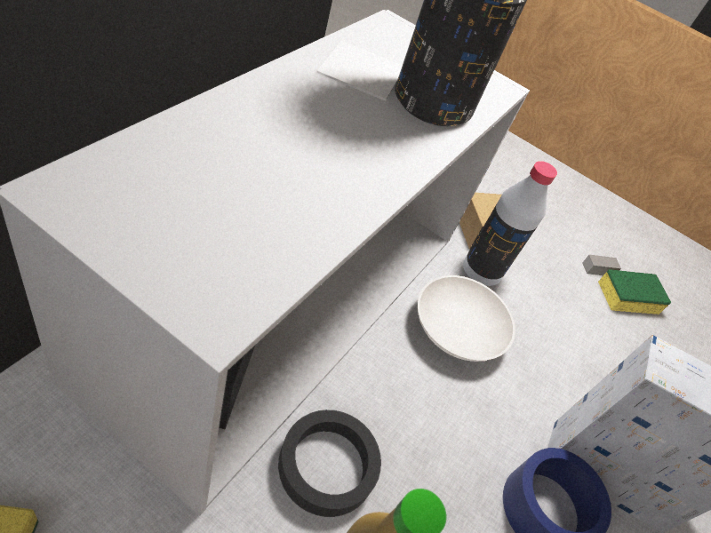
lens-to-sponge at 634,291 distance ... 85.9 cm
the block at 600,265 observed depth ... 89.7 cm
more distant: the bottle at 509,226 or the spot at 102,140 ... the bottle at 509,226
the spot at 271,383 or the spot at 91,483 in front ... the spot at 91,483
